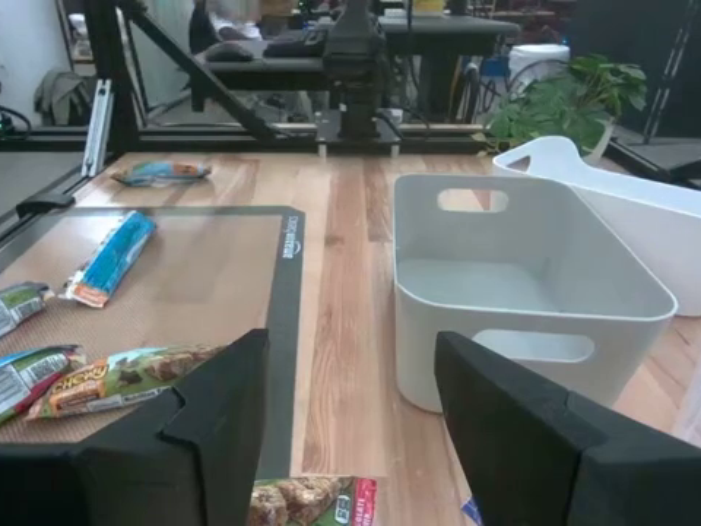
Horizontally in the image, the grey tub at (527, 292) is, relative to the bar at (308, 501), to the right.
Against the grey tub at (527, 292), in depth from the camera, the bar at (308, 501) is closer.
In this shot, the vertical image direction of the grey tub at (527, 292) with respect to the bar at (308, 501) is up.
